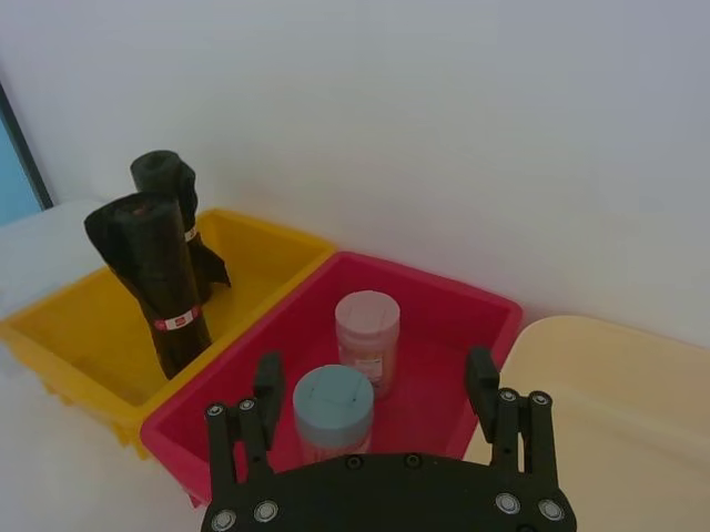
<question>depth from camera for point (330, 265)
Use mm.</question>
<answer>approximately 408 mm</answer>
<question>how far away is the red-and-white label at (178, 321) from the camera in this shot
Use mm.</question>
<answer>approximately 336 mm</answer>
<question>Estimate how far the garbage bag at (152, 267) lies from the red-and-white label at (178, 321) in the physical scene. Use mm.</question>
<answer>approximately 54 mm</answer>
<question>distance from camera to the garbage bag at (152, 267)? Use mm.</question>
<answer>approximately 303 mm</answer>
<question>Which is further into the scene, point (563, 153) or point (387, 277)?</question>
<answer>point (387, 277)</answer>
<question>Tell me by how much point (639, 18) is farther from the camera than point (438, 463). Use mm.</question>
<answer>approximately 127 mm</answer>
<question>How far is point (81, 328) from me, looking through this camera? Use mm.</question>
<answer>approximately 397 mm</answer>
